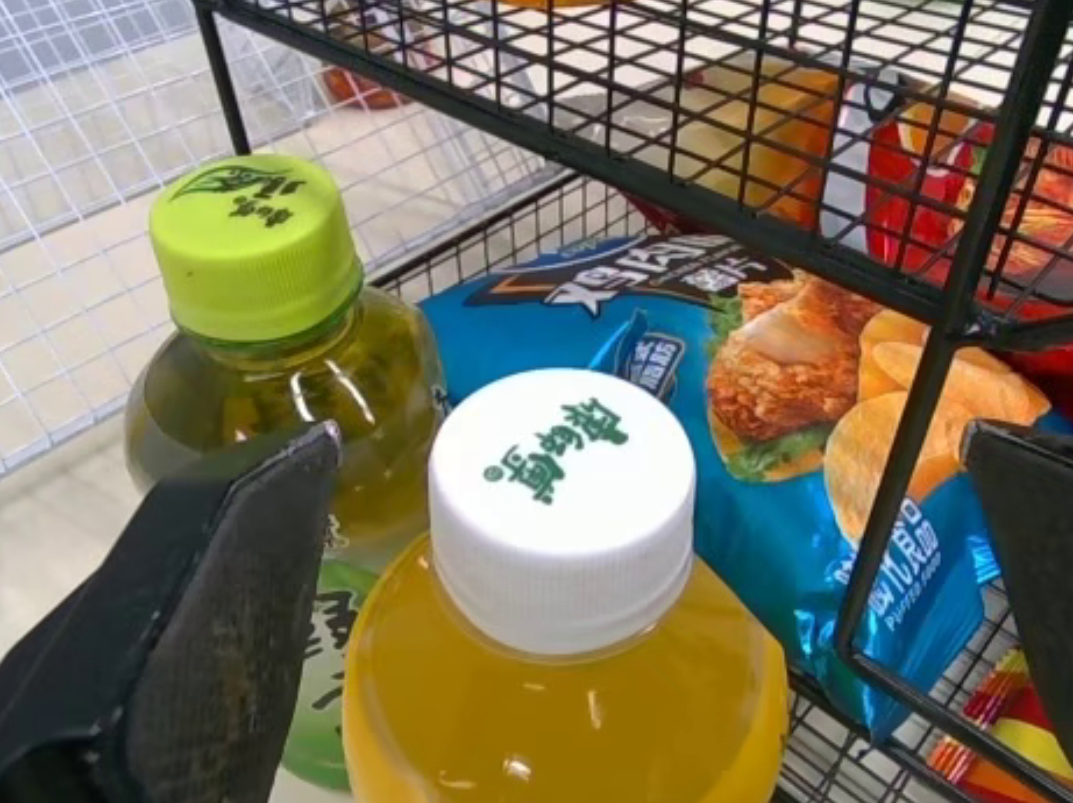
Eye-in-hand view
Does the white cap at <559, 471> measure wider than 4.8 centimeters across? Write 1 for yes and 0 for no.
0

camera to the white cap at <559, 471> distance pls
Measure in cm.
10.0 centimeters

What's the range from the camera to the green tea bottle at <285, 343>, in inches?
5.9 inches

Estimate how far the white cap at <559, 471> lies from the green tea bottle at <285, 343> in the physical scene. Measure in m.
0.070 meters

